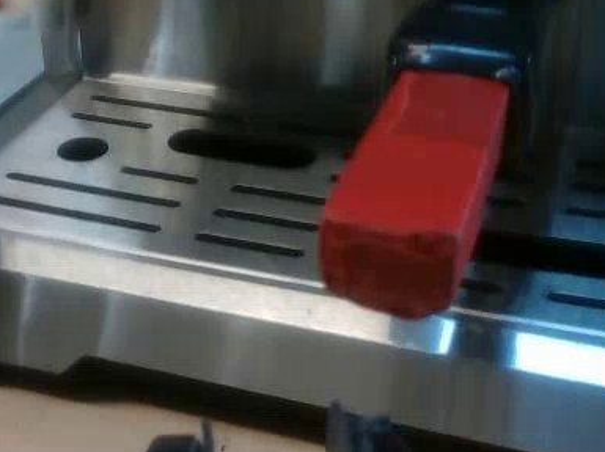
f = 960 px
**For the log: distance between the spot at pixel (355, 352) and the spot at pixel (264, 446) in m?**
0.053

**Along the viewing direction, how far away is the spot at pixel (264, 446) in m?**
0.305

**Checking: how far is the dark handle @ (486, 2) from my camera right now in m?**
0.192

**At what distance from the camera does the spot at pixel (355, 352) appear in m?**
0.275

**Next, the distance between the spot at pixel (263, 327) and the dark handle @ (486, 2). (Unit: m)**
0.125

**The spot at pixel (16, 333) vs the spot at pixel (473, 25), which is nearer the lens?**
spot at pixel (473, 25)

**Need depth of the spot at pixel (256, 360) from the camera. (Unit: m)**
0.287

